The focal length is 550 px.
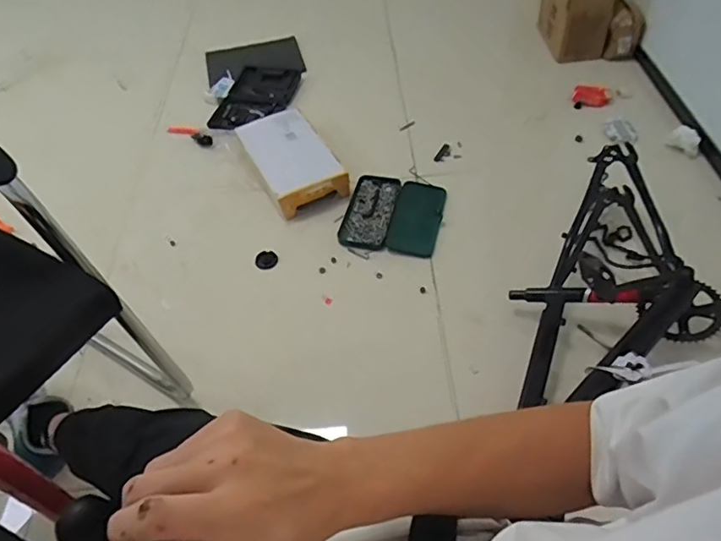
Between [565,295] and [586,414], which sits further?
[565,295]

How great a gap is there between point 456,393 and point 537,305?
0.252 metres

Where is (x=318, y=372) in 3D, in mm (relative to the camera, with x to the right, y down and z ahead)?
(-94, 227, 1226)

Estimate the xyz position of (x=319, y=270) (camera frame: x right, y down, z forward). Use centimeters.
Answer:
(-10.0, -0.1, 133.9)

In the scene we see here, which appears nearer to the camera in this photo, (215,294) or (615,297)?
(615,297)

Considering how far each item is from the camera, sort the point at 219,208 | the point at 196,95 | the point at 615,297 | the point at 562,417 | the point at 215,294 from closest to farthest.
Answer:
the point at 562,417 → the point at 615,297 → the point at 215,294 → the point at 219,208 → the point at 196,95

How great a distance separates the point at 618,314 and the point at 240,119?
1.242 metres

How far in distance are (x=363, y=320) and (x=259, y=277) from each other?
0.943 ft

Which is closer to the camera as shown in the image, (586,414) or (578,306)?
(586,414)

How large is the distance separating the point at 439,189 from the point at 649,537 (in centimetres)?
131.9

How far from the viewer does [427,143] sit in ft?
5.416

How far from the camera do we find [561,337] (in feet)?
3.854

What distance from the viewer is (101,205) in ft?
5.112

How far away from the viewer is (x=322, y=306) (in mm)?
1279

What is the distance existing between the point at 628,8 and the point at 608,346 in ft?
3.874

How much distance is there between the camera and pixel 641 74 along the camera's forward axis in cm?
169.7

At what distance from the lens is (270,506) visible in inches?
10.96

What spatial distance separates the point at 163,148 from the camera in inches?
67.06

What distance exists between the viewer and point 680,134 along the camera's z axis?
1.520 metres

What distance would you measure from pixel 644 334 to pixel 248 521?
1.074 meters

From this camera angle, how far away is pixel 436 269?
131.6 centimetres

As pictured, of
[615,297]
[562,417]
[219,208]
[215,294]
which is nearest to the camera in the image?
[562,417]

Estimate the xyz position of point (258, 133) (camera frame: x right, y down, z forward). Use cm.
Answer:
(-29.8, -40.1, 161.1)
